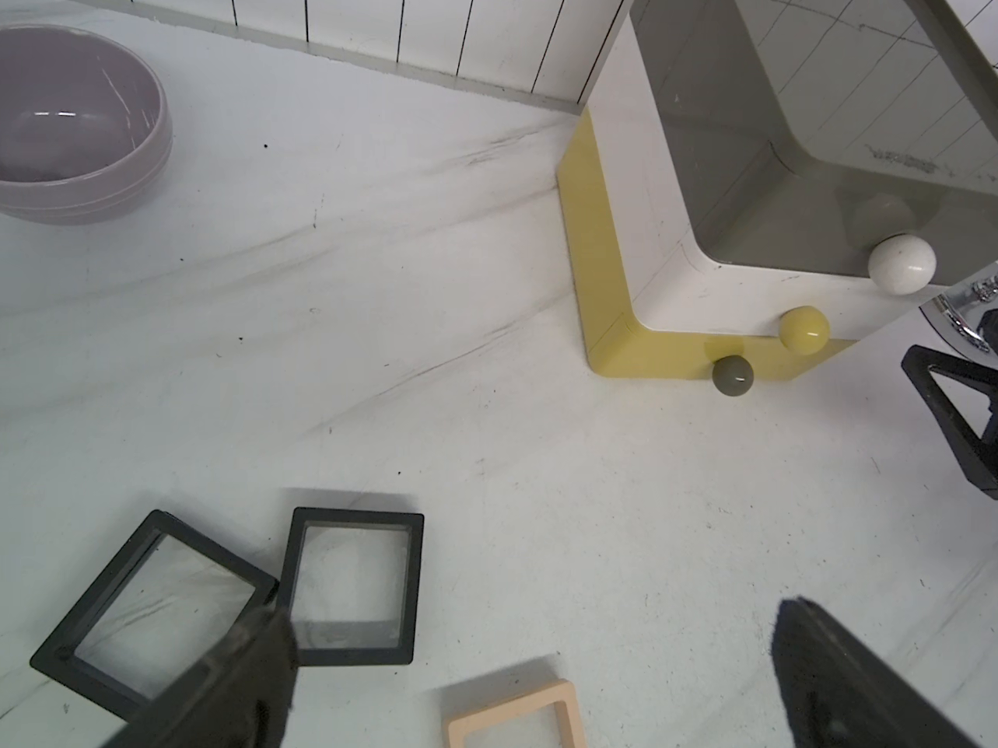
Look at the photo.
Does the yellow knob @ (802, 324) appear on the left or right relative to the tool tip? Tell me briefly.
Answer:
Hmm, right.
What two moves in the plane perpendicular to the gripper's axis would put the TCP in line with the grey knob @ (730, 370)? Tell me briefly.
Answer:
You'd move 15.3cm right and 10.8cm down.
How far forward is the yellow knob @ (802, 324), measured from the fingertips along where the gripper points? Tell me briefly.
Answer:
Estimated 22.6cm.
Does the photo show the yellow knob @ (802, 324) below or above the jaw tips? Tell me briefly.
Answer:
The yellow knob @ (802, 324) appears above the jaw tips in the photo.
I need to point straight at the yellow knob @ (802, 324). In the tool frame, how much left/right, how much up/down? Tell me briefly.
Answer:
Move 17.5cm right and 5.6cm down.
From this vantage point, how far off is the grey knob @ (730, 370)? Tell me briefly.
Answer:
37.7cm from the camera.
